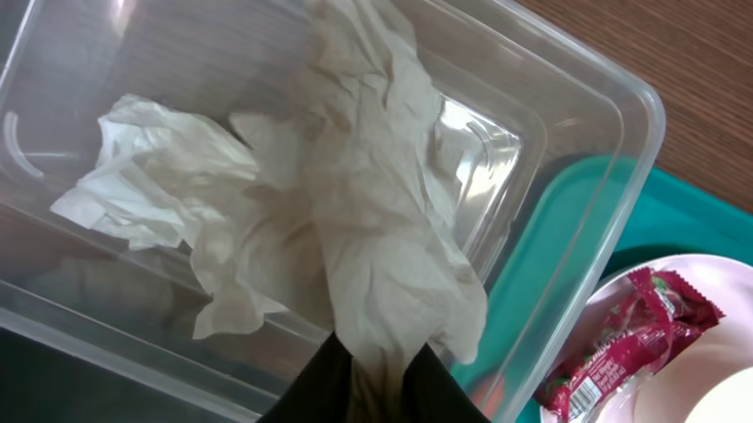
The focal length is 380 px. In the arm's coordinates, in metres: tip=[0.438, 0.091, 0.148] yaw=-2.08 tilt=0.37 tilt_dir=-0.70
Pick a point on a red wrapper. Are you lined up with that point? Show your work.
Red wrapper: pixel (660, 319)
Where the gripper would land: (373, 347)
Error right in the image ≈ 0.180 m
Error up in the image ≈ -0.041 m (as if seen from straight overhead; perspective puts the point's pixel above the landing spot)
Image right, in the arm's axes = (cos(yaw), sin(yaw)) = (cos(-2.08), sin(-2.08)) = (-0.487, -0.873)
Image up, in the arm's axes = (-sin(yaw), cos(yaw)) = (0.873, -0.487)
Move = error right × image right + error up × image up = 0.180 × (-0.487, -0.873) + (-0.041) × (0.873, -0.487) = (-0.123, -0.137) m
Target = tip + move = (0.438, 0.091) + (-0.123, -0.137) = (0.315, -0.046) m
Length of the move = √((-0.123)² + (-0.137)²) = 0.184 m
Lined up (within 0.02 m)? 0.184 ≥ 0.02, so no
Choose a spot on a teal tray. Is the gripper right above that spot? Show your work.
Teal tray: pixel (684, 222)
Where the gripper would land: (373, 347)
Error right in the image ≈ 0.219 m
Error up in the image ≈ 0.014 m
Image right, in the arm's axes = (cos(yaw), sin(yaw)) = (cos(-2.08), sin(-2.08)) = (-0.487, -0.873)
Image up, in the arm's axes = (-sin(yaw), cos(yaw)) = (0.873, -0.487)
Move = error right × image right + error up × image up = 0.219 × (-0.487, -0.873) + 0.014 × (0.873, -0.487) = (-0.094, -0.198) m
Target = tip + move = (0.438, 0.091) + (-0.094, -0.198) = (0.344, -0.107) m
Length of the move = √((-0.094)² + (-0.198)²) = 0.219 m
Lined up (within 0.02 m)? 0.219 ≥ 0.02, so no
